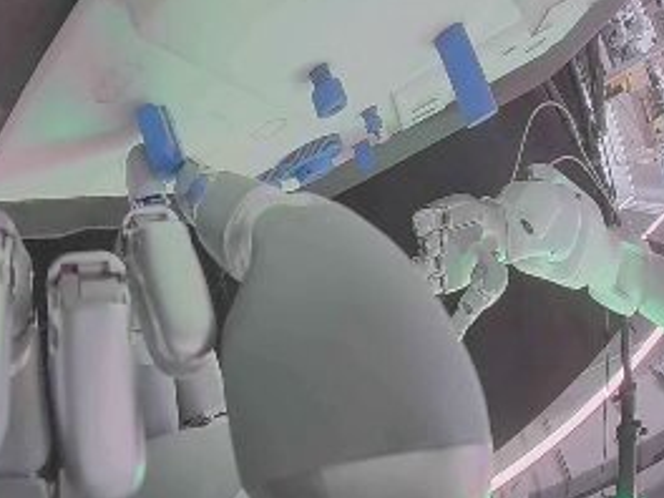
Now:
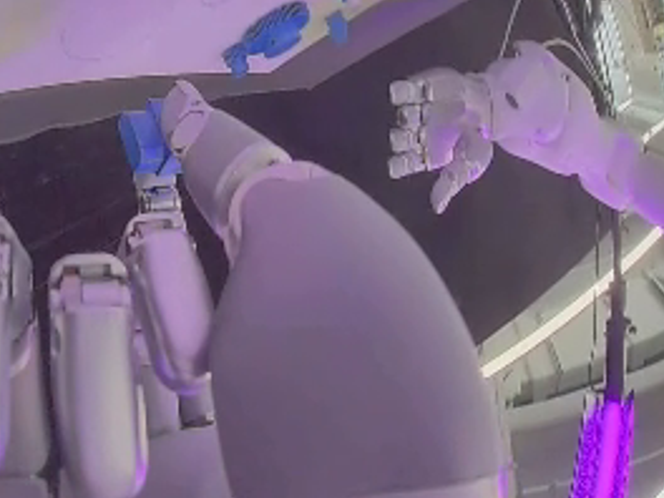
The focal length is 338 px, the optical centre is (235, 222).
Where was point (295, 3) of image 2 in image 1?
[330, 136]
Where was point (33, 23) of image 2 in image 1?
[99, 144]
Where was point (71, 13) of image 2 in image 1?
[135, 139]
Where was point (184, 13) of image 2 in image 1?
[234, 145]
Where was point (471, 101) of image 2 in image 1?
[488, 226]
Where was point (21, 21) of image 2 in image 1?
[88, 140]
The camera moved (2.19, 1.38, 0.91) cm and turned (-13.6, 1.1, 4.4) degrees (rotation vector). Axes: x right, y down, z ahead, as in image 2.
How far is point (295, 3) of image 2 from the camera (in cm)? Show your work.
Same point in image 1: (330, 136)
Lens distortion: too large to triangulate
Depth: about 24.8 cm
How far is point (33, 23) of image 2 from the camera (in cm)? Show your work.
Same point in image 1: (99, 144)
Lens distortion: too large to triangulate
Depth: about 12.5 cm
